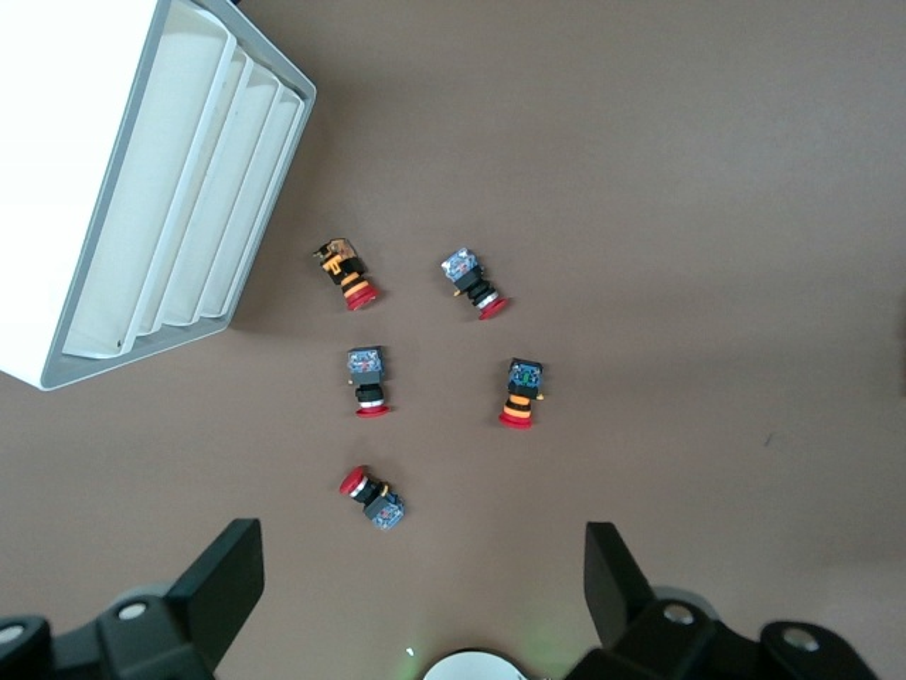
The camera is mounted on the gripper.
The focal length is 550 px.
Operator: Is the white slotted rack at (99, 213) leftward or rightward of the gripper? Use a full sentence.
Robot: Relative to my fingers, the white slotted rack at (99, 213) is on my left.
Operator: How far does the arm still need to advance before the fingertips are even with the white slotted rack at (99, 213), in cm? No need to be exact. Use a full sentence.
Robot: The fingertips would draw even with the white slotted rack at (99, 213) after a forward move of 19 centimeters.
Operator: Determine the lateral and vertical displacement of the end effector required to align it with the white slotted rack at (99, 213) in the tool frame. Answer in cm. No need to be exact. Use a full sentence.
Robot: To line the gripper up with the white slotted rack at (99, 213) in its own frame, it should move 21 centimeters left and 13 centimeters up.
